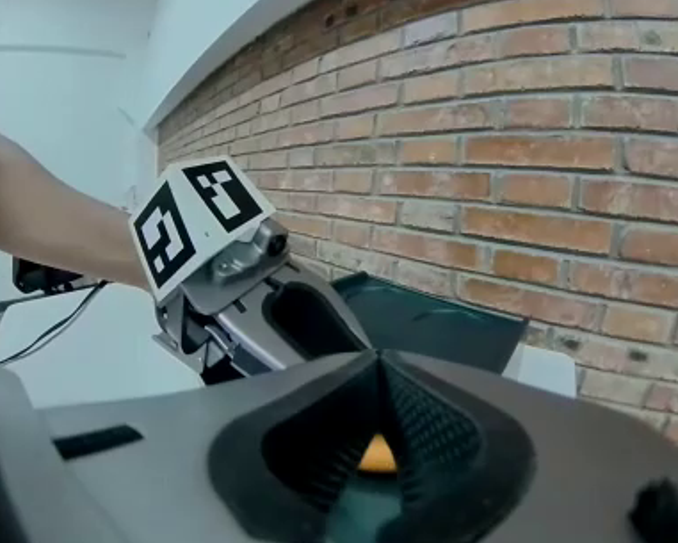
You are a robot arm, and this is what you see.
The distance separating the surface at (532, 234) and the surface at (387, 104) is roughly 36.8 cm.
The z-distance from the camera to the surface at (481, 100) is 33.7 cm.
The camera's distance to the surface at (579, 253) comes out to 30.2 cm.
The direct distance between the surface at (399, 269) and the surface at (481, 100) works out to 35.5 cm.
